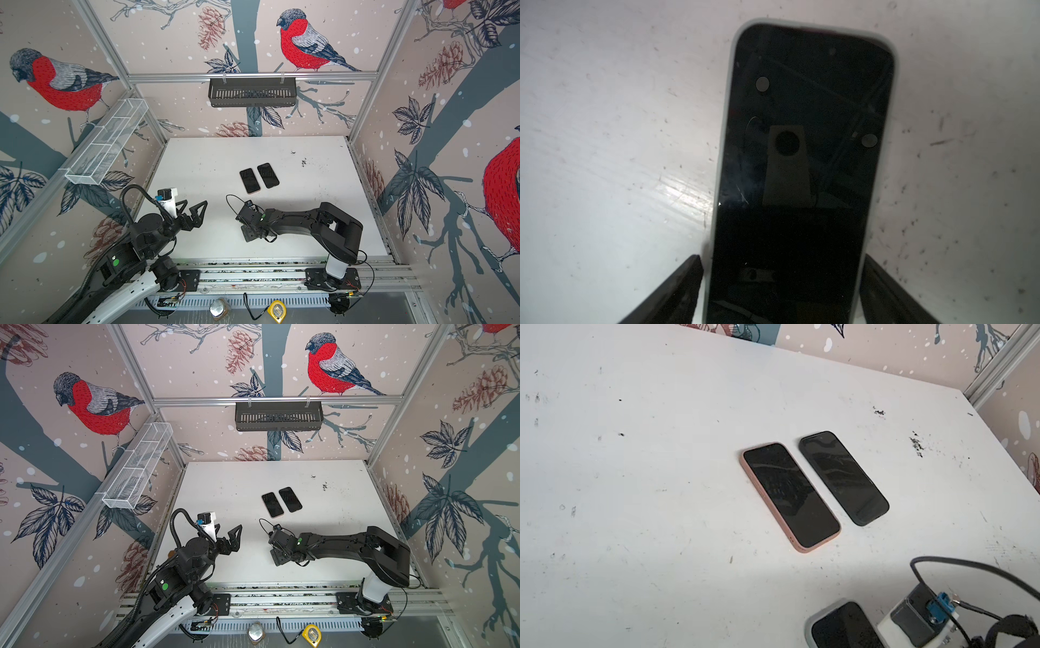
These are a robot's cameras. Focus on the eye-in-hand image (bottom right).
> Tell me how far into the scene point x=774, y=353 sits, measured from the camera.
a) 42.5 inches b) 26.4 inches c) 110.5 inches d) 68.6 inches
b) 26.4 inches
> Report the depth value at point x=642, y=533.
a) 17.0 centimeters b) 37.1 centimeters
b) 37.1 centimeters
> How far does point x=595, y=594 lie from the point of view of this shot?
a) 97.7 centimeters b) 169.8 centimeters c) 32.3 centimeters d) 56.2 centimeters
c) 32.3 centimeters
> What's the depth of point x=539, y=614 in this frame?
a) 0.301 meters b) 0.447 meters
a) 0.301 meters
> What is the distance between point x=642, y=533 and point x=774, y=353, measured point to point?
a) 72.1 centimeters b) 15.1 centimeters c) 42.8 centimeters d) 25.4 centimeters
c) 42.8 centimeters
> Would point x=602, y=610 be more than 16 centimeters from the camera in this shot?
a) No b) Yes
b) Yes
